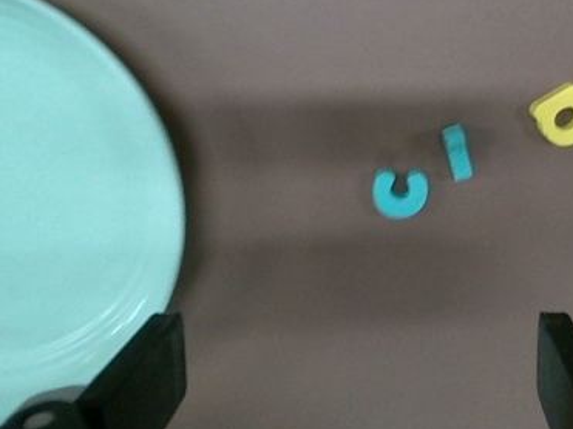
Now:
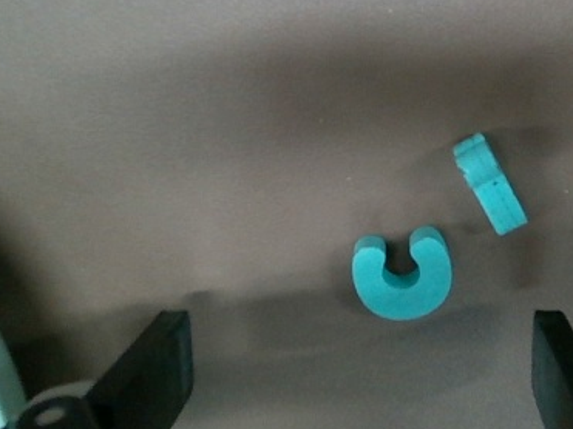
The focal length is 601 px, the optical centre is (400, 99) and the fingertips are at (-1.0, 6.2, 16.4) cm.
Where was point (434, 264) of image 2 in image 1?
[418, 190]
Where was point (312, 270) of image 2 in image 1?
[348, 183]
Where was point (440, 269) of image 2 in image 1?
[421, 193]
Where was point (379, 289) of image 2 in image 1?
[385, 199]
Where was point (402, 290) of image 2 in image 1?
[398, 201]
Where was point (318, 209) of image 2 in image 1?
[361, 148]
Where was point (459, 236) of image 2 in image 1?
[434, 177]
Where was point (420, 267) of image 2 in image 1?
[410, 190]
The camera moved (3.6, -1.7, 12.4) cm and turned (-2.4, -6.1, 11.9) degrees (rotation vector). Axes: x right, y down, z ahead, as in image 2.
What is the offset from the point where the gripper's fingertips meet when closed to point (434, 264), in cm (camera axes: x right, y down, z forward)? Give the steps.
In image 1: (418, 190)
Lens distortion: small
Corrected for the turn = (418, 190) rotated by (2.4, 6.1, -11.9) degrees = (498, 153)
Disparity in y = 153 - 264 = -111 px
Pixels from centre = 153 - 99 = 54 px
Depth = (focal length * move down - pixels from centre * move ahead) / disparity = (601 * (-1.7) - 54 * 12.4) / (-111) = (-1021.7 - 669.6) / (-111) = -1691.3 / (-111) = 15.2 cm
Right of the camera = (x - centre x) * depth / focal length = (434 - 400) * 15.2 / 601 = 0.9 cm
Down from the camera = (y - centre y) * depth / focal length = (264 - 99) * 15.2 / 601 = 4.2 cm
From the fingertips = (right, down, depth) - fingertips = (0.9, 4.2, 15.2) - (-1.0, 6.2, 16.4) = (1.9, -2.0, -1.2) cm
If I closed now, would that point be between the fingertips? no
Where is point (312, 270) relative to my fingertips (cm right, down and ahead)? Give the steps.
In image 1: (348, 183)
Lens distortion: small
Corrected for the turn = (348, 183) rotated by (2.4, 6.1, -11.9) degrees = (427, 160)
Disparity in x = 427 - 312 = 115 px
Pixels from centre = 427 - 400 = 27 px
Depth = (focal length * move right - pixels from centre * move ahead) / disparity = (601 * 3.6 - 27 * 12.4) / 115 = (2163.6 - 334.8) / 115 = 1828.8 / 115 = 15.9 cm
Right of the camera = (x - centre x) * depth / focal length = (312 - 400) * 15.9 / 601 = -2.3 cm
Down from the camera = (y - centre y) * depth / focal length = (270 - 99) * 15.9 / 601 = 4.5 cm
From the fingertips = (right, down, depth) - fingertips = (-2.3, 4.5, 15.9) - (-1.0, 6.2, 16.4) = (-1.3, -1.7, -0.5) cm
If I closed now, would that point be between the fingertips? maybe
